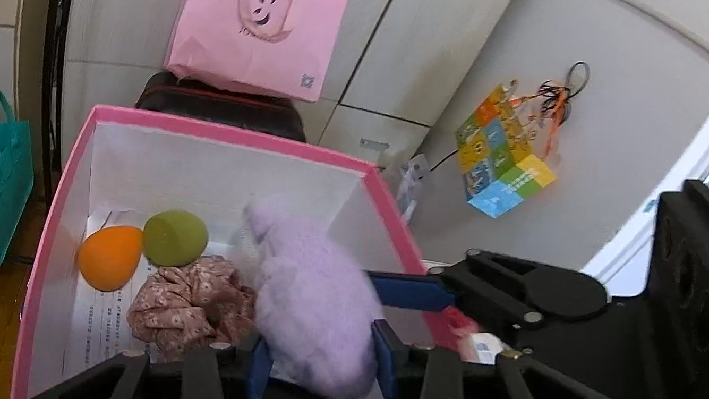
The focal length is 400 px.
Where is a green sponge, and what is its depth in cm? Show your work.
Location: (174, 235)
Endpoints: (175, 210), (175, 266)
Size in pixels = 266 − 210 = 56 px
True size ≈ 3.9 cm
Distance = focal length × true size ÷ size in pixels = 400 × 3.9 ÷ 56 = 27.9 cm
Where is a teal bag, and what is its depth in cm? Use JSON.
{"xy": [6, 146], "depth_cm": 62.9}
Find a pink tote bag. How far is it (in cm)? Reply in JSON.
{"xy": [256, 26], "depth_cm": 67.8}
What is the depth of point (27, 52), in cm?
74.2
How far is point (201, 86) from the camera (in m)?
0.745
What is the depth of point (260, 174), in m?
0.275
